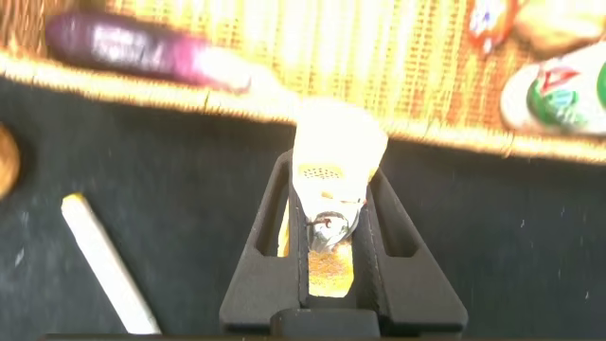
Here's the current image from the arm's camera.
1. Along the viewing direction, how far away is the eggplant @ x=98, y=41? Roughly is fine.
roughly 0.19 meters
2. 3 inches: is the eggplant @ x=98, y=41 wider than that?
no
